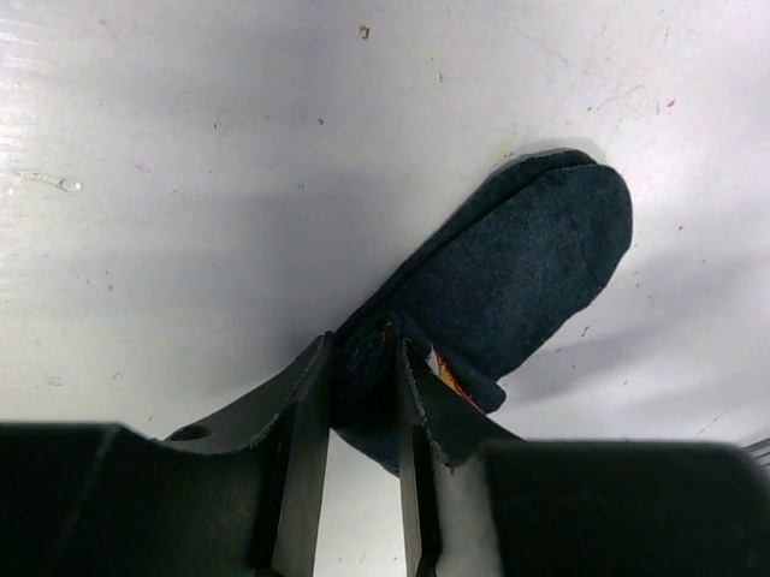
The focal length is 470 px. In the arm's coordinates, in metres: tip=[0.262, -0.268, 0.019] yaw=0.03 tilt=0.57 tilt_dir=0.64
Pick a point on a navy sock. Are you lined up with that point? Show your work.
Navy sock: pixel (517, 265)
Spot straight below the gripper: (361, 342)
Gap right in the image: about 0.061 m
Gap up in the image: about 0.013 m
Image right, in the arm's axes = (cos(yaw), sin(yaw)) = (cos(0.03), sin(0.03)) = (1.000, 0.030)
Image up, in the arm's axes = (-sin(yaw), cos(yaw)) = (-0.030, 1.000)
Move = gap right * image right + gap up * image up = 0.061 * (1.000, 0.030) + 0.013 * (-0.030, 1.000) = (0.061, 0.015) m
Goal = tip + move = (0.262, -0.268) + (0.061, 0.015) = (0.323, -0.253) m
Distance to move = sqrt(0.061^2 + 0.015^2) = 0.063 m
Lined up (within 0.02 m)? 0.063 >= 0.02, so no
